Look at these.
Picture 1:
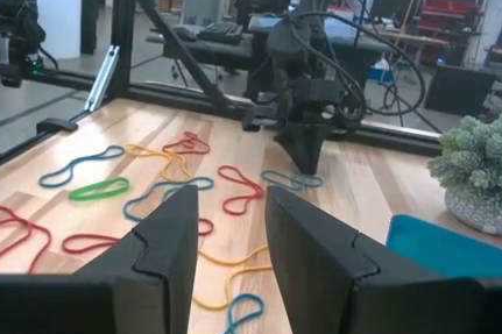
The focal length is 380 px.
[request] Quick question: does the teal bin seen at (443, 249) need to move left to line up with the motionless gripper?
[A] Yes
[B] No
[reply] A
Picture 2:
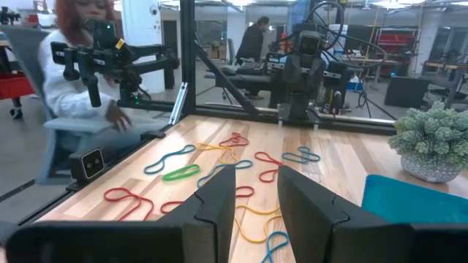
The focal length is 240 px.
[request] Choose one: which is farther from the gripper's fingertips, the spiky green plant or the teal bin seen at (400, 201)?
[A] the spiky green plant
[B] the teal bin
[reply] A
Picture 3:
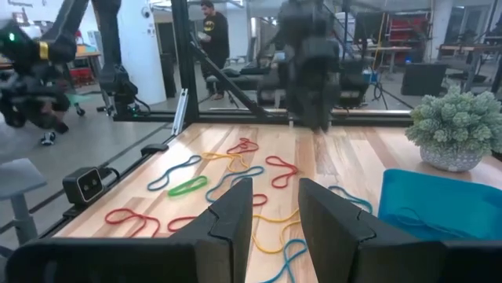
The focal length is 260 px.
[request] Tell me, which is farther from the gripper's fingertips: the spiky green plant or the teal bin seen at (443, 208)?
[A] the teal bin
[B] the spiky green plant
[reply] B
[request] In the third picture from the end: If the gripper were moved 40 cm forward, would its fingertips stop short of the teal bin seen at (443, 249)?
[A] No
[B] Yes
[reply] A
